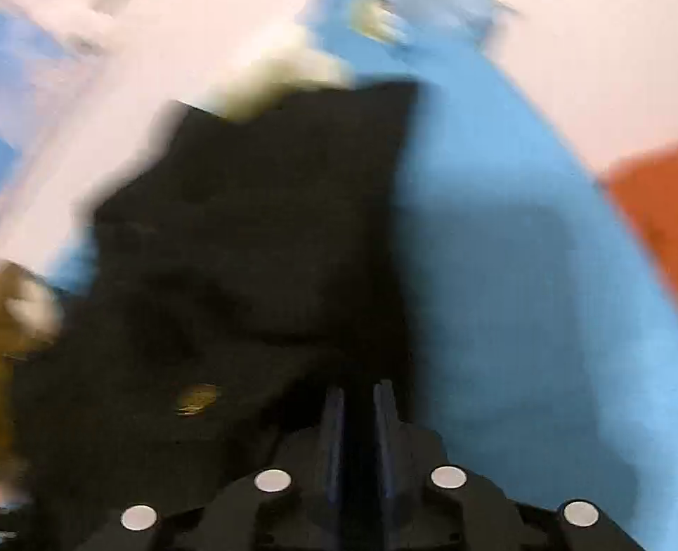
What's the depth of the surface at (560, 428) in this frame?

about 0.109 m

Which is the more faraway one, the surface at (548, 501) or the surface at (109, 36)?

the surface at (109, 36)

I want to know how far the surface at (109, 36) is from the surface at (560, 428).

about 0.413 m

